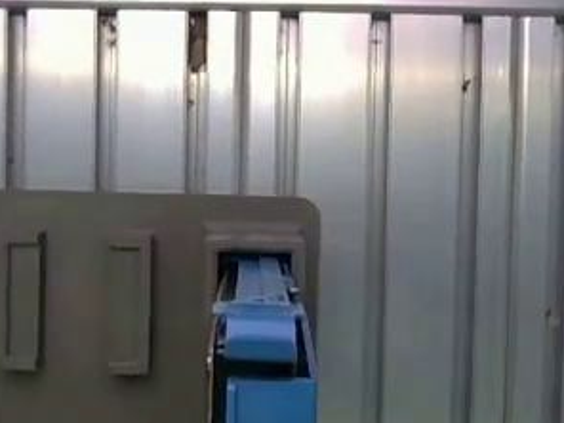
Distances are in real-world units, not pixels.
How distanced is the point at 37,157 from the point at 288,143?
11.1 cm

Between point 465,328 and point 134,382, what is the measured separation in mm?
147

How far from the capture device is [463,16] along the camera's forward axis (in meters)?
0.334

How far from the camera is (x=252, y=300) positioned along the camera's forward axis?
203 mm

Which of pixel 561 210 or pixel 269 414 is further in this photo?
pixel 561 210

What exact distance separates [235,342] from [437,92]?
0.649 feet

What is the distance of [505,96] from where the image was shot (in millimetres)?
334

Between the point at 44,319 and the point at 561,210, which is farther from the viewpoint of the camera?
the point at 561,210

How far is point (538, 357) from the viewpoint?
1.124 feet

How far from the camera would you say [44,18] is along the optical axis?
321 millimetres

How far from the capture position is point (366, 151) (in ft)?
1.090

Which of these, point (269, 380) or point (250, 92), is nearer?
point (269, 380)

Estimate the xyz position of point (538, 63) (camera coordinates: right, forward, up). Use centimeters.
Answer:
(11.1, 33.4, 6.5)

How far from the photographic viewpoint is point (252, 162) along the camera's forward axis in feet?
1.083

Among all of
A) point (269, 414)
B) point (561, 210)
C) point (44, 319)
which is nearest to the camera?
point (269, 414)

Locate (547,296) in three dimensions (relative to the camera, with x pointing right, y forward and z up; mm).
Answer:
(116, 343, -37)

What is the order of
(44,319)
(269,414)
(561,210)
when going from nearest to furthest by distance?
(269,414), (44,319), (561,210)

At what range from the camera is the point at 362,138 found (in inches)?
13.05

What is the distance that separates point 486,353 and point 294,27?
16.6cm

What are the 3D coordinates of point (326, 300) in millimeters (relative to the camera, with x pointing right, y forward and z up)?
(19, 335, -38)

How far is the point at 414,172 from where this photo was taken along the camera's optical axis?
335 mm

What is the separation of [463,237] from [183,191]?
0.409 feet

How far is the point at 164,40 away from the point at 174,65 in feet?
0.038
